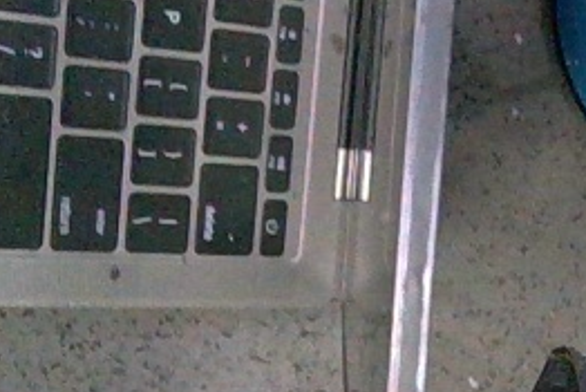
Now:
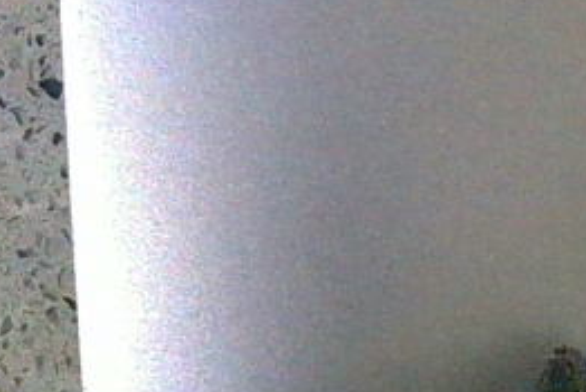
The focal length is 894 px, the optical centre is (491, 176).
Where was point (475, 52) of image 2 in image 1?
out of view
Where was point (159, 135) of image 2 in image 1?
out of view
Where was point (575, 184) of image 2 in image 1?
out of view
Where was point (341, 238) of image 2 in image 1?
out of view
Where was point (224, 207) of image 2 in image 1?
out of view
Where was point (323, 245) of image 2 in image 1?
out of view
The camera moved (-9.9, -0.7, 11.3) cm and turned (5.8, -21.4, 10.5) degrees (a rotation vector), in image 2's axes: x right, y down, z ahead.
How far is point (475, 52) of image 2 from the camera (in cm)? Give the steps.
In image 1: out of view, so can't triangulate
Depth by eye ≈ 10.8 cm
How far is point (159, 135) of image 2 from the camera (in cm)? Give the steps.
In image 1: out of view, so can't triangulate
Depth by eye ≈ 10.8 cm
